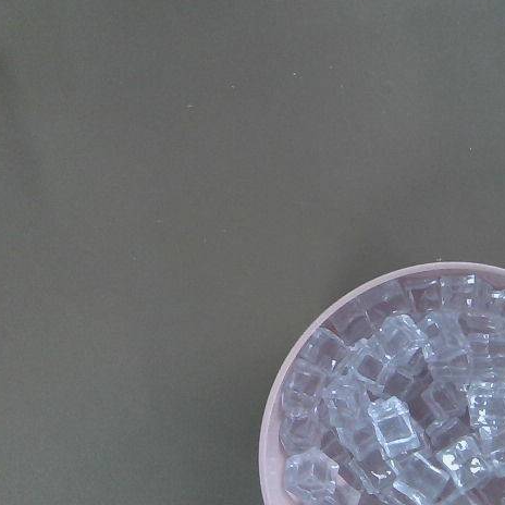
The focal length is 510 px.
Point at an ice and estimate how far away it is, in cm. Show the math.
Position in the image: (395, 428)
Edge pixels: (386, 399), (405, 451)
Size in pixels = √((405 − 386)² + (451 − 399)²) = 55 px
True size ≈ 3.4 cm
Distance = focal length × true size / size in pixels = 510 × 3.4 / 55 = 31.5 cm
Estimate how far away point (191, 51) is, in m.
0.353
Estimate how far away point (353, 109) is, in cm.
35.7
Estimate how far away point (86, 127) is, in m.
0.350
